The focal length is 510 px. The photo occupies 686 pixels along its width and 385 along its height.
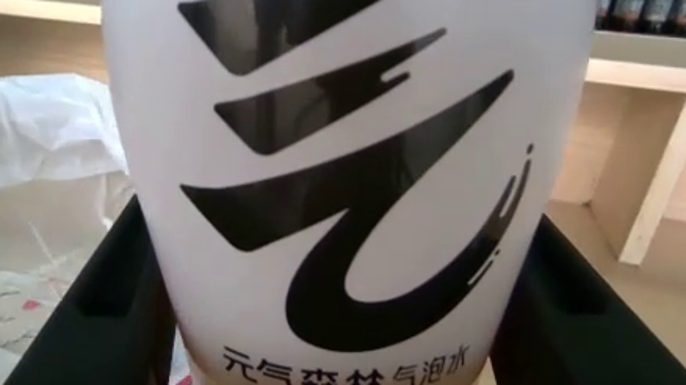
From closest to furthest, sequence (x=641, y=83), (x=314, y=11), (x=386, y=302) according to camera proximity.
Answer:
(x=314, y=11) < (x=386, y=302) < (x=641, y=83)

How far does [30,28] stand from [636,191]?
0.706 meters

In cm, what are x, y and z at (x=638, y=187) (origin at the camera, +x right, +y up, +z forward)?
(26.0, 0.5, 48.6)

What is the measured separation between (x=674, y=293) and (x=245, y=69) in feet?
1.667

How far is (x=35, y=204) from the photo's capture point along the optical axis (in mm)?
453

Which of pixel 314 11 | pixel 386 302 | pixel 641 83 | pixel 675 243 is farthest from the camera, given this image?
pixel 675 243

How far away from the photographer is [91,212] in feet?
1.526

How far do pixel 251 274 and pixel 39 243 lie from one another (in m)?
0.443

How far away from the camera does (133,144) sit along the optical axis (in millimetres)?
68

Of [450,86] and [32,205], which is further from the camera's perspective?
[32,205]

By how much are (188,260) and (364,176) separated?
0.030m

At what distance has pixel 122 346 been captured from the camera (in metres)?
0.071

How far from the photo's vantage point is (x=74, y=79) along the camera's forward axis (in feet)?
1.340

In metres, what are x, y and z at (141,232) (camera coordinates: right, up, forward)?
(-0.038, -0.008, 0.094)

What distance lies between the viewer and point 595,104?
0.537 meters

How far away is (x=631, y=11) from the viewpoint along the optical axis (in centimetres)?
158.7

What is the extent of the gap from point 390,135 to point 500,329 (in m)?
0.057

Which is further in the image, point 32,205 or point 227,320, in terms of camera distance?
point 32,205

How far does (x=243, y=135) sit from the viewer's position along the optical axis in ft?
0.194

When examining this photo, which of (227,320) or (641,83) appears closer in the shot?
(227,320)

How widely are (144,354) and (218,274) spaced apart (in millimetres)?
17

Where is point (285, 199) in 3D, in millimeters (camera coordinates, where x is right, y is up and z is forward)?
(-7, -1, 63)

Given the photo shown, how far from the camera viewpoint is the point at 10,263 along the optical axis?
0.405m
